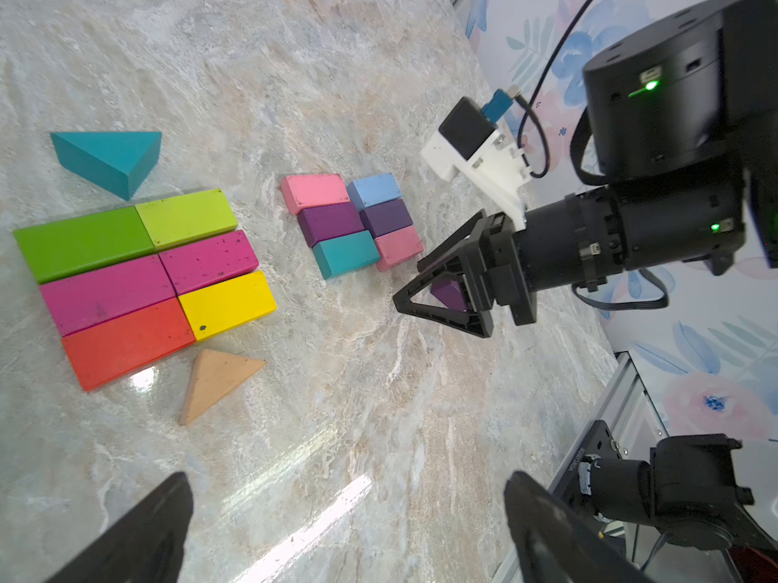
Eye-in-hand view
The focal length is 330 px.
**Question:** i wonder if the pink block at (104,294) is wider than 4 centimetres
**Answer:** No.

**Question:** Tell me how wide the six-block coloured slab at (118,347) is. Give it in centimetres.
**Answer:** 3.0 centimetres.

